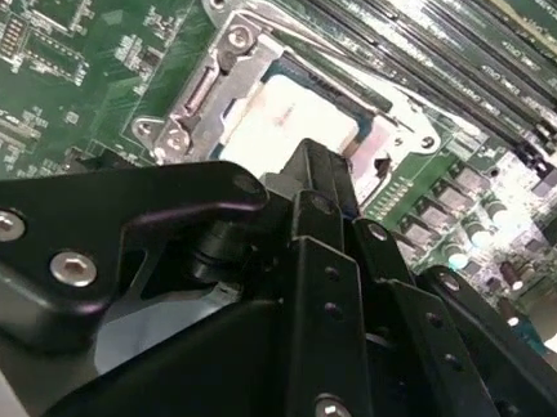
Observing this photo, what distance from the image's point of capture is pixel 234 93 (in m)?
0.183

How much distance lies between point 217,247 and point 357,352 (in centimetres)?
4.2

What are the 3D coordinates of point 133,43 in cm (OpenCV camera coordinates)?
(-5.2, -5.9, 18.1)

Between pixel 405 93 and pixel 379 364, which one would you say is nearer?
pixel 379 364

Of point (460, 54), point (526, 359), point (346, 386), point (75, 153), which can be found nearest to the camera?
point (346, 386)

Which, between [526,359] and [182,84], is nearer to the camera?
[526,359]

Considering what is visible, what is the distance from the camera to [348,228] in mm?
126

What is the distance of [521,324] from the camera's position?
0.811 ft

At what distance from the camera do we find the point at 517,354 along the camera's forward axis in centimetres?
10.2

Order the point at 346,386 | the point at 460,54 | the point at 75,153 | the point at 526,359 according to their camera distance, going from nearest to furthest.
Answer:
the point at 346,386
the point at 526,359
the point at 460,54
the point at 75,153

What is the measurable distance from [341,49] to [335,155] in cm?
4.6

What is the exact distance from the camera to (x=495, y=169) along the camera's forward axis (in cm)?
20.7

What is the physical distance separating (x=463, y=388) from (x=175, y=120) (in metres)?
0.145

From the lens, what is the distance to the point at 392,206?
216 millimetres

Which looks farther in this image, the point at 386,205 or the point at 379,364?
the point at 386,205

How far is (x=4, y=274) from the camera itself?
6.5cm

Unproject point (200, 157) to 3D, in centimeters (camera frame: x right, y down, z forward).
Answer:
(-3.0, -2.0, 19.7)

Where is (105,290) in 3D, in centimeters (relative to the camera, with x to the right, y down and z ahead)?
(-2.4, 1.1, 7.0)

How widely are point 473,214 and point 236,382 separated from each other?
0.570 ft

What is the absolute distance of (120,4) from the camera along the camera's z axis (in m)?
0.174

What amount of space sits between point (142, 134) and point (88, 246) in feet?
0.431

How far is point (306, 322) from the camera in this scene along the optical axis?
0.254 ft

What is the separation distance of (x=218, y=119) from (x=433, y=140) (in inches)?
3.32
